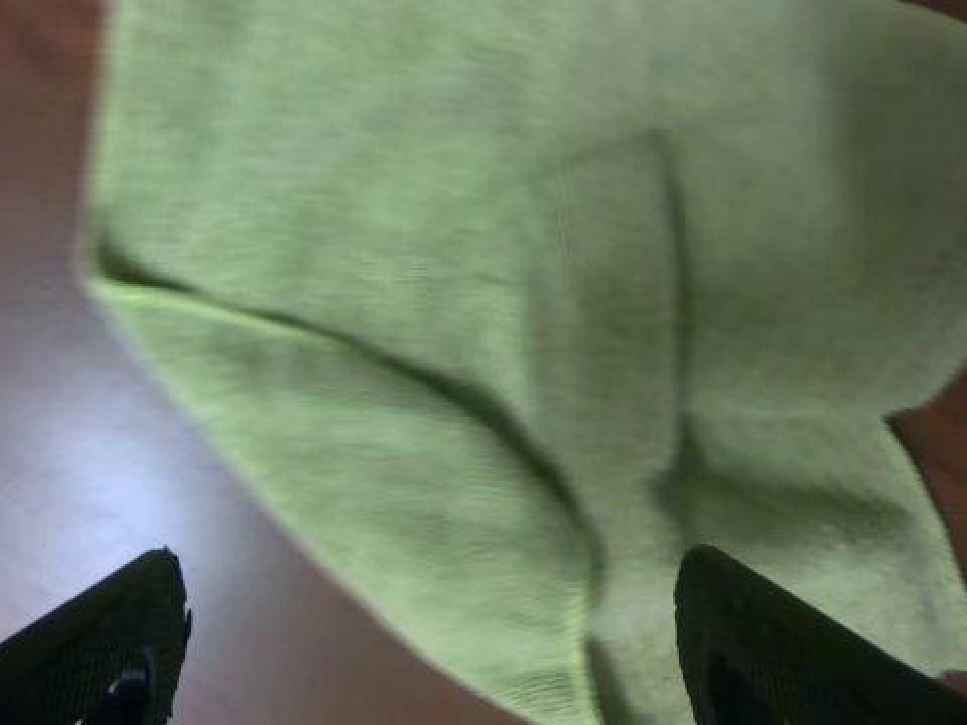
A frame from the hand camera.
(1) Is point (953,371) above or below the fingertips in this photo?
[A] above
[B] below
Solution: [A] above
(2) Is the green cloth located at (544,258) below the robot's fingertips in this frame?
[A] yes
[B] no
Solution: [B] no
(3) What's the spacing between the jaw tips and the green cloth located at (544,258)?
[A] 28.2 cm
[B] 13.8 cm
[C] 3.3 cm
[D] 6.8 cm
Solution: [B] 13.8 cm
